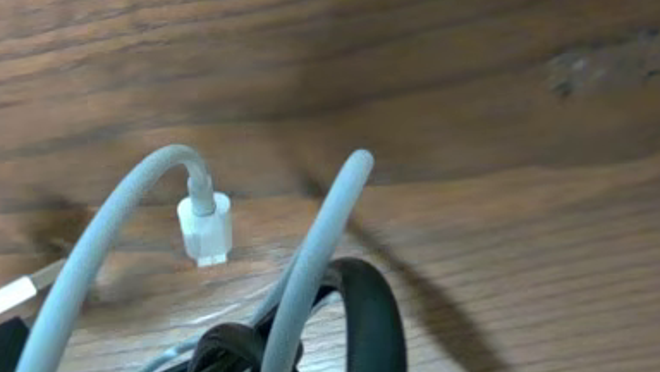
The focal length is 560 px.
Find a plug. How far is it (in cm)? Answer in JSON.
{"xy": [201, 217], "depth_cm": 18.4}
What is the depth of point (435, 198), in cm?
18.0
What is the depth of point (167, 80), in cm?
18.2
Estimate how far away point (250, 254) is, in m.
0.185
